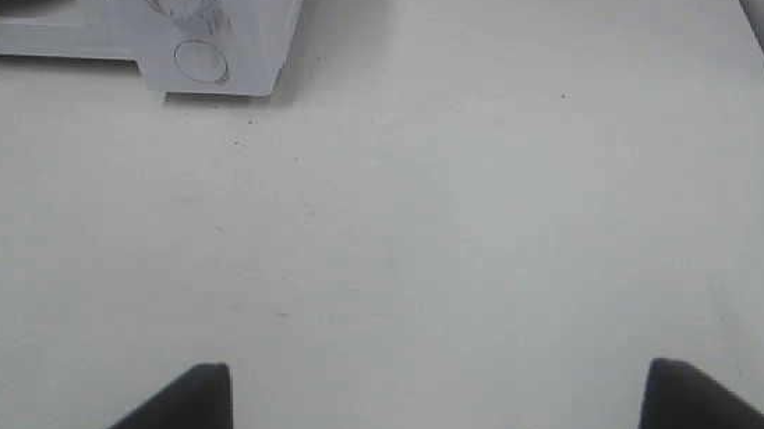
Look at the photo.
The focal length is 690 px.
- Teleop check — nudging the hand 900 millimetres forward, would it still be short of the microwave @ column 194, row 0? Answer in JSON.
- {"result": false}
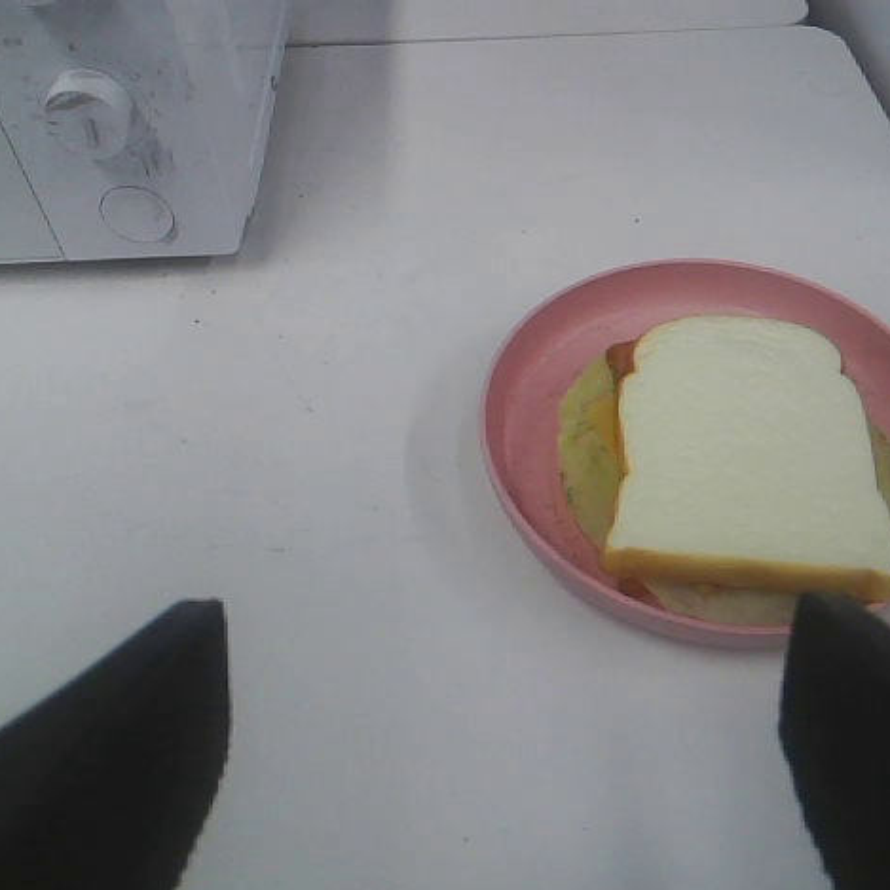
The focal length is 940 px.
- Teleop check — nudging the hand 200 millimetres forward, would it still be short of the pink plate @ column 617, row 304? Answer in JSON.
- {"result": true}
